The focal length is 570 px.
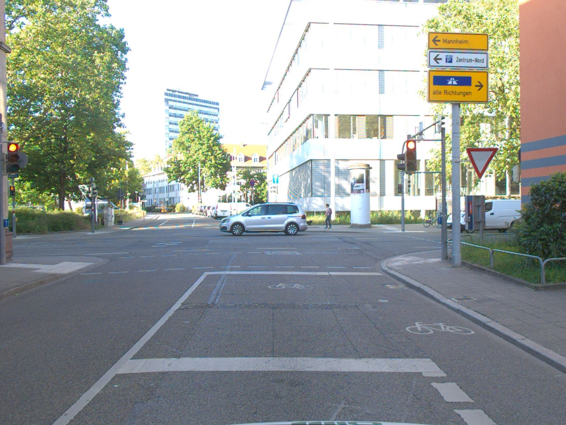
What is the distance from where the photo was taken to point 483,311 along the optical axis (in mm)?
8424

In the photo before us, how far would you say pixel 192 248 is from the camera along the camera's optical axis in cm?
2151

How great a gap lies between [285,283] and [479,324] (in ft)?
15.4

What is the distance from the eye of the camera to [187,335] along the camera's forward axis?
7.15 meters

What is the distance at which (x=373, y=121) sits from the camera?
55461 millimetres

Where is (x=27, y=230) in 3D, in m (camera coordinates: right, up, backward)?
(-15.72, -1.07, -35.82)

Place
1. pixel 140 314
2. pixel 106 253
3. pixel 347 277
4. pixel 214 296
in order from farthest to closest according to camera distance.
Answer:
pixel 106 253
pixel 347 277
pixel 214 296
pixel 140 314

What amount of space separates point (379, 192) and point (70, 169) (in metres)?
26.0

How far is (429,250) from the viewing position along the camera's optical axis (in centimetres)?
1955

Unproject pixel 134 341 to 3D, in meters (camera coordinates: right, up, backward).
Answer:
(-1.75, -1.45, -6.84)

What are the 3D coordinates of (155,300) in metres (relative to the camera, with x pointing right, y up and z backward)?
(-2.18, -1.44, -9.93)

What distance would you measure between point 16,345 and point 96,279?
259 inches

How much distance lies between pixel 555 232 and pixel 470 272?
2.21m

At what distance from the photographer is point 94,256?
1972 cm

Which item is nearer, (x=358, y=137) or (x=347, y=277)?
(x=347, y=277)

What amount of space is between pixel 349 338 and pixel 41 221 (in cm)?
3462

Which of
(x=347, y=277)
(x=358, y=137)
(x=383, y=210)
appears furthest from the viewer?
(x=358, y=137)

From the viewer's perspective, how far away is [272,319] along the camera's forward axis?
7957mm

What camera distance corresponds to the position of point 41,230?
36511 mm

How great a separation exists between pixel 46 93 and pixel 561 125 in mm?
26981

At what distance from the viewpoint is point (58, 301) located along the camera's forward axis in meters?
10.5

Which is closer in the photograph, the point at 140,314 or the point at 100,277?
the point at 140,314

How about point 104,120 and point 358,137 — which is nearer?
point 104,120
